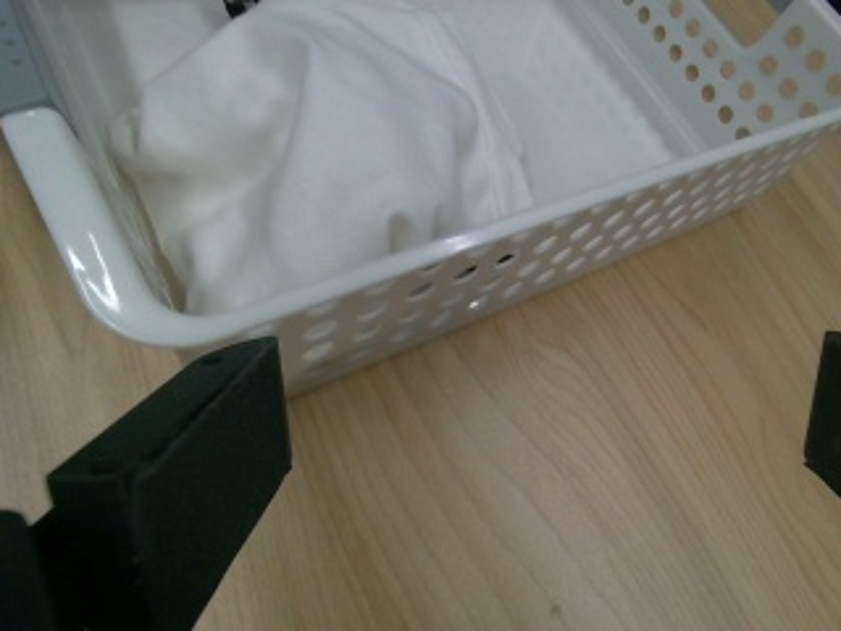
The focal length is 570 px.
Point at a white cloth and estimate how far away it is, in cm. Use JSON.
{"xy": [319, 145], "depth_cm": 16.4}
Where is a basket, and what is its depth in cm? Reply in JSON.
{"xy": [739, 103], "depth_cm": 28.6}
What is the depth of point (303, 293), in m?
0.118
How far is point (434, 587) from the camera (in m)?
0.178
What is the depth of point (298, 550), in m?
0.172
